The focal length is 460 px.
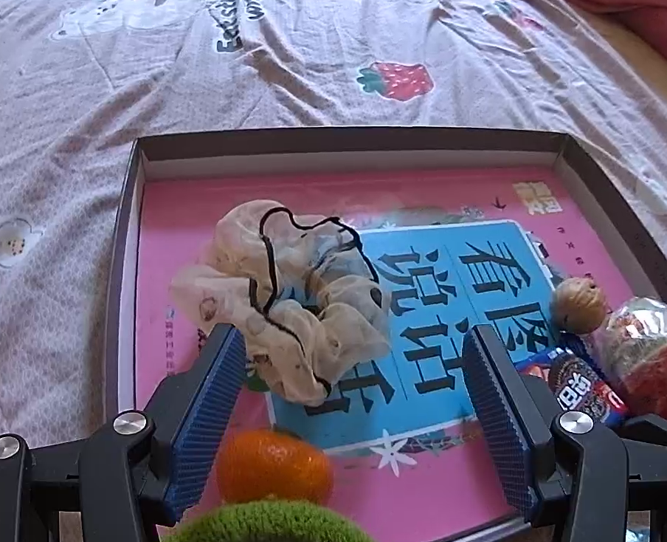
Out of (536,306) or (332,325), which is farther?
(536,306)

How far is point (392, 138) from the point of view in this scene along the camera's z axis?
27.5 cm

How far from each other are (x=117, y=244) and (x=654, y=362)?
0.252 m

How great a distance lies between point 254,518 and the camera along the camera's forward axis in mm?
116

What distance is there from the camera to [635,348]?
0.588 ft

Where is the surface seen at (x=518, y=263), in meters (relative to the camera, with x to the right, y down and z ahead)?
(0.109, -0.003, 0.254)

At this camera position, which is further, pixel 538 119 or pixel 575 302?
pixel 538 119

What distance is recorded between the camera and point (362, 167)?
279 mm

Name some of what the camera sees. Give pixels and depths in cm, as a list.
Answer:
- tangerine (273, 465): 13.8 cm

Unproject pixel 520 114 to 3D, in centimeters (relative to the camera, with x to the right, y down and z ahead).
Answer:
(16.4, -13.5, 35.9)

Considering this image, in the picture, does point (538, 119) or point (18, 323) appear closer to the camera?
point (18, 323)

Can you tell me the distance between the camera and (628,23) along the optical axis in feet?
2.015

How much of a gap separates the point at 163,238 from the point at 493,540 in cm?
20.6

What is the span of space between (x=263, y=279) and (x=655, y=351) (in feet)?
0.581

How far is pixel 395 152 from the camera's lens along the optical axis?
0.280 meters

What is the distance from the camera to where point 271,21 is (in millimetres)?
373

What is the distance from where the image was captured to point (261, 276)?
169mm

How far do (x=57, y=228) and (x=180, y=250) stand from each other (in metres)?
0.073
